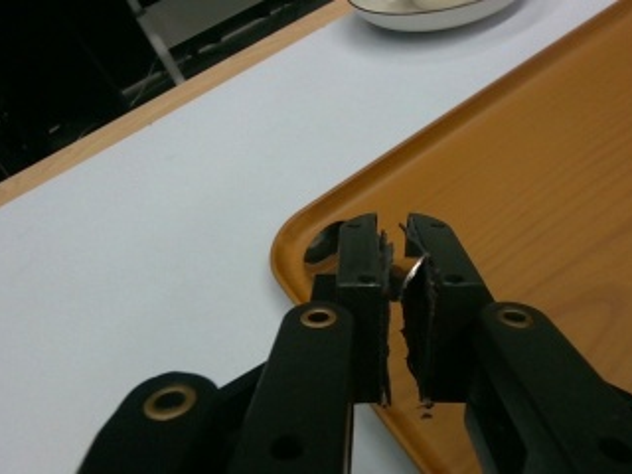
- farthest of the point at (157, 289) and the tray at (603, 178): point at (157, 289)
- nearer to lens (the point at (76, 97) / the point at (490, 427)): point at (490, 427)
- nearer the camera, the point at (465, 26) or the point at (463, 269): point at (463, 269)
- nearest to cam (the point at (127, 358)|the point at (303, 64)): point at (127, 358)
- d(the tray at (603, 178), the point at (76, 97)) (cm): 179.1
